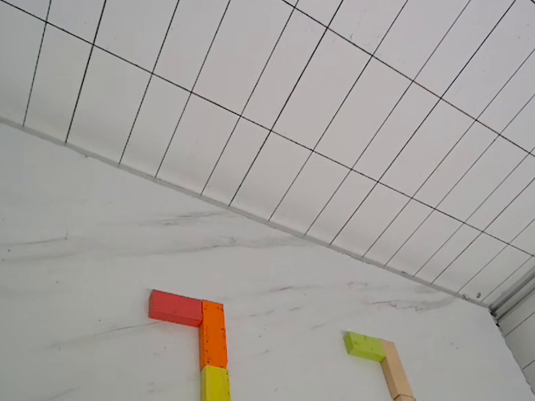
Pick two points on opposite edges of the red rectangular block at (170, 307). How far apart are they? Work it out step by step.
True size ≈ 6.2 cm
Edge pixels: (149, 303), (202, 315)
Size in pixels = √((202 - 149)² + (315 - 303)²) = 54 px
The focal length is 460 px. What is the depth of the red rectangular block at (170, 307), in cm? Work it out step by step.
Distance from the camera = focal length · true size / size in pixels = 460 · 6.2 / 54 = 52.8 cm
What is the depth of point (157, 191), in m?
0.674
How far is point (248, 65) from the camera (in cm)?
62.6
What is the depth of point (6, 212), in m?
0.512
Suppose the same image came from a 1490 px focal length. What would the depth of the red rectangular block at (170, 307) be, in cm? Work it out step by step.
Distance from the camera = focal length · true size / size in pixels = 1490 · 6.2 / 54 = 171.1 cm
